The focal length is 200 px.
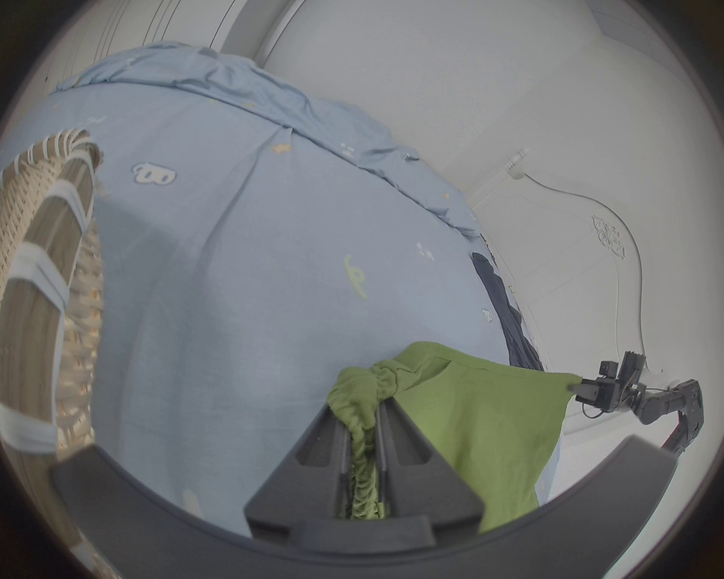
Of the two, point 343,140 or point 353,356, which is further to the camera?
point 343,140

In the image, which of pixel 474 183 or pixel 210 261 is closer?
pixel 210 261

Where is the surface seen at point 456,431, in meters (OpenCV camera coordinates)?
(0.091, 0.137, 0.152)

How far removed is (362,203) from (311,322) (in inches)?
8.99

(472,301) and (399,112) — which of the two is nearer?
(472,301)

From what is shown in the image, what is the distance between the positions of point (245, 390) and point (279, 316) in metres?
0.055

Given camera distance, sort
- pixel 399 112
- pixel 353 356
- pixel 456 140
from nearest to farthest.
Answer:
pixel 353 356 < pixel 399 112 < pixel 456 140

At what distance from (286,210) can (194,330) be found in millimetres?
147

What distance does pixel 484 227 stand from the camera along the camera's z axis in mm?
1005

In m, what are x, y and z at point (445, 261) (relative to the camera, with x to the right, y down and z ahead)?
(0.181, -0.061, 0.402)

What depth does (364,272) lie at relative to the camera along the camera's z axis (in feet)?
0.706

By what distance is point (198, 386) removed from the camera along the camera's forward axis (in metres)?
0.080

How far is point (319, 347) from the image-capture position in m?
0.140

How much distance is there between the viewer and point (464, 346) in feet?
0.890

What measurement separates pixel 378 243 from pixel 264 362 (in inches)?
8.08

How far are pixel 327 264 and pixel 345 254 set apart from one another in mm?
33

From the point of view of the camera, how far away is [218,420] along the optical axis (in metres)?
0.078

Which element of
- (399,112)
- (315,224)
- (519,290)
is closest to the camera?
(315,224)

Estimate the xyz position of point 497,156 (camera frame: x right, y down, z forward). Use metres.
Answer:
(0.929, -0.911, 1.006)

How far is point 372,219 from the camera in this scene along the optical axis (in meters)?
0.293

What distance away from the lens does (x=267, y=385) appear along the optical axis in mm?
105

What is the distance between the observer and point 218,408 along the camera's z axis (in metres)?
0.082

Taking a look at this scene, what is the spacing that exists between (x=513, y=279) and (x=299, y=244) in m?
1.034
